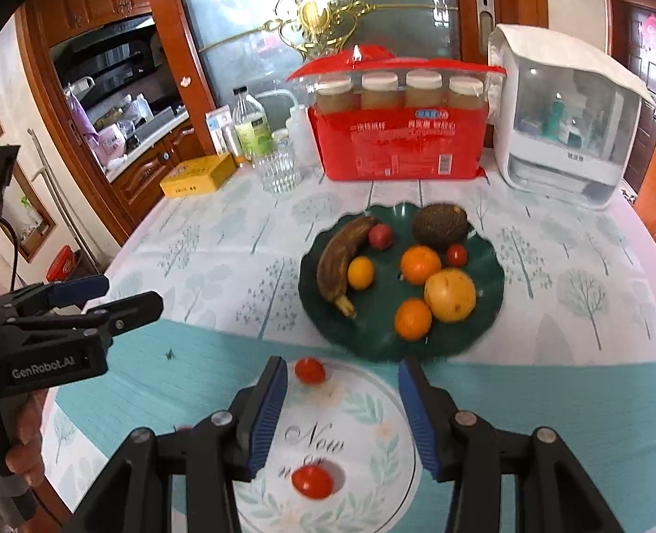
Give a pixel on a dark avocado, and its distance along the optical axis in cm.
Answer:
(440, 226), 31.3 cm

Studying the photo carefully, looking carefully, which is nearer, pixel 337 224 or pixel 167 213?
pixel 337 224

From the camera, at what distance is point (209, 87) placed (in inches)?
23.28

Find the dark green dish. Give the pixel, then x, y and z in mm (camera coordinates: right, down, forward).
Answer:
(486, 256), at (194, -15, 313)

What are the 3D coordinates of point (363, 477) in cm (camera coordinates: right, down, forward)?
(2.9, 18.5, 20.1)

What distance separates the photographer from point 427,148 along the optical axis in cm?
41.9

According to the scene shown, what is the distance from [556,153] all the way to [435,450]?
0.48 m

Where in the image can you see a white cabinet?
[571, 122]

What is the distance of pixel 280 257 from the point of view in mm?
405

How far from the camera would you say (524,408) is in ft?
0.67

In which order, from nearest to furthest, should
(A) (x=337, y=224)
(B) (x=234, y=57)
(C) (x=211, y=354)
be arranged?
(C) (x=211, y=354) < (A) (x=337, y=224) < (B) (x=234, y=57)

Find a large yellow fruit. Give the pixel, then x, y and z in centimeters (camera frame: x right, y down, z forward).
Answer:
[450,295], at (11.7, 2.6, 25.5)

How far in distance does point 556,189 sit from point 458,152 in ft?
0.67

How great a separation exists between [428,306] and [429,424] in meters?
0.21

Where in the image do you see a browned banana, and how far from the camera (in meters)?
[336,258], 0.332 meters

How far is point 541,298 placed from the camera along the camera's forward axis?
0.28 metres

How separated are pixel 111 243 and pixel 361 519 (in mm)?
1597

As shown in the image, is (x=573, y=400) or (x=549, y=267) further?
(x=549, y=267)

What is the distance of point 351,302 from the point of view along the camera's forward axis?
1.067 ft

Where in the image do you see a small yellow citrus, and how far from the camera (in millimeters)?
(361, 271), 320 millimeters

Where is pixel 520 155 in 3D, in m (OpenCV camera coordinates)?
(0.307, -0.188, 0.362)

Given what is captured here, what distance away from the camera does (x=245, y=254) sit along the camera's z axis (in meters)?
0.43

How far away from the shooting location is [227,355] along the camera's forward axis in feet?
1.03
